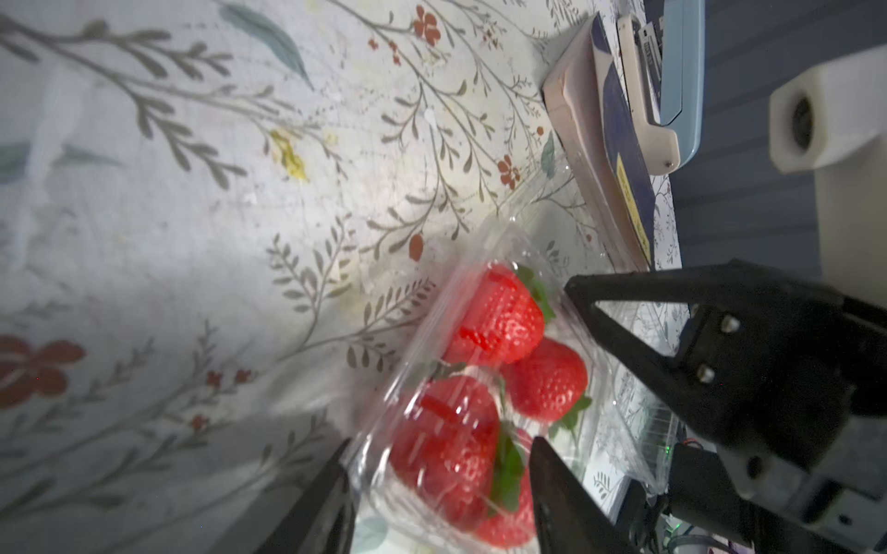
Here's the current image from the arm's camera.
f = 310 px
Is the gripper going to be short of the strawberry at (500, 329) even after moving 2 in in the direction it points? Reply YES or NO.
NO
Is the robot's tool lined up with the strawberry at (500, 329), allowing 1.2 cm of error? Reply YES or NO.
NO
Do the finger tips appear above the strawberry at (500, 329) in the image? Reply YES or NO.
NO
